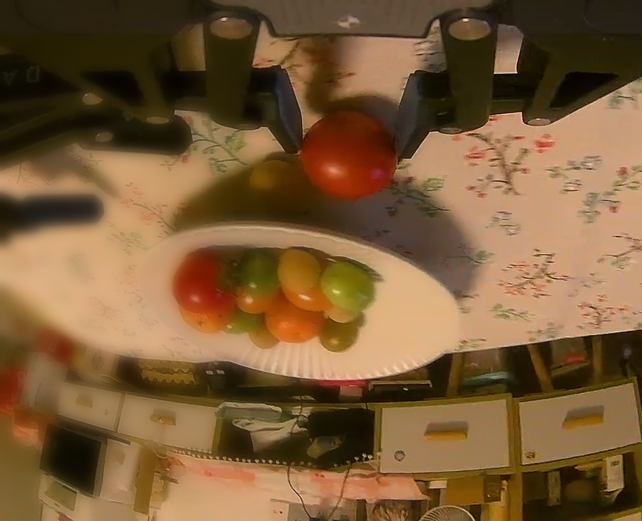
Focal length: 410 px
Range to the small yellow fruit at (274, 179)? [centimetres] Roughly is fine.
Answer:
19 centimetres
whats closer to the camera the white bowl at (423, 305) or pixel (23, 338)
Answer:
the white bowl at (423, 305)
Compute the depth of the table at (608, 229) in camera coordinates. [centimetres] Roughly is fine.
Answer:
20 centimetres
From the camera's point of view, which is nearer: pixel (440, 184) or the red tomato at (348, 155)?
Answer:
the red tomato at (348, 155)
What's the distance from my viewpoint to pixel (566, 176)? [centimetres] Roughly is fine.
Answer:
18 centimetres
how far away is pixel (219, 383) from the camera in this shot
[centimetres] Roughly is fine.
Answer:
128 centimetres
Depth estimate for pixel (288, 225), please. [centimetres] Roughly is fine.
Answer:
17 centimetres
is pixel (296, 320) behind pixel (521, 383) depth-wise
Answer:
no
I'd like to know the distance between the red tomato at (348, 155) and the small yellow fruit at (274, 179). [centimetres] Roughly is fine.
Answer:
6 centimetres
